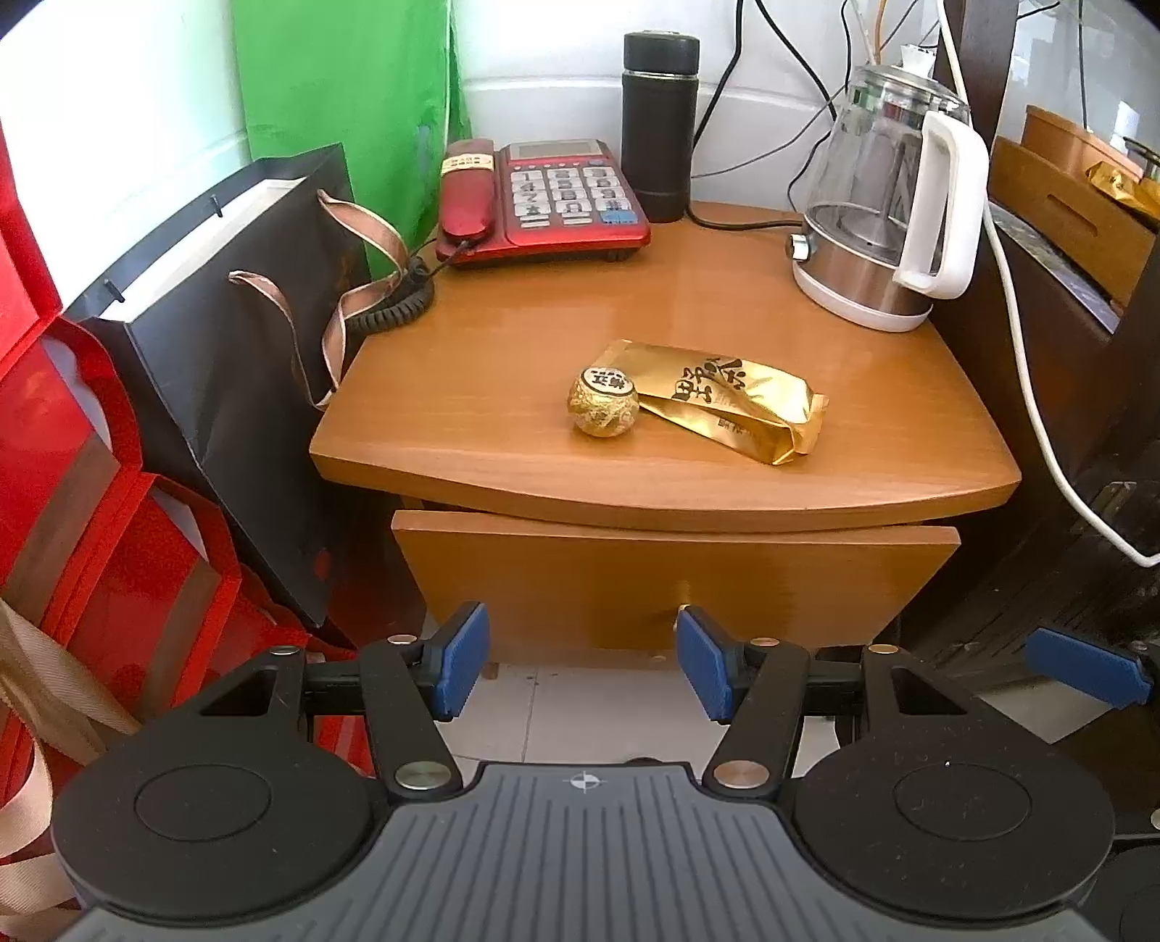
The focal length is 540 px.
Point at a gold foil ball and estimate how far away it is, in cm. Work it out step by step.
Position in the image: (602, 400)
Opposite edges: (571, 389), (636, 415)
Size in pixels = √((636 − 571)² + (415 − 389)²) = 70 px
Physical size ≈ 3.6 cm
Distance from the camera = focal length × physical size ÷ size in pixels = 540 × 3.6 ÷ 70 = 27.8 cm
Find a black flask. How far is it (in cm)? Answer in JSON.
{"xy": [662, 64], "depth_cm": 36.1}
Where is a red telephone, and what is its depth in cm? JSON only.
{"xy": [545, 198], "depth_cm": 41.5}
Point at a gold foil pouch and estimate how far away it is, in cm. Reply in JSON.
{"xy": [751, 406], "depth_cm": 28.6}
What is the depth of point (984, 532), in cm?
33.5
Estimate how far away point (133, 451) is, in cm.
20.8
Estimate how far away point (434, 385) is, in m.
0.322
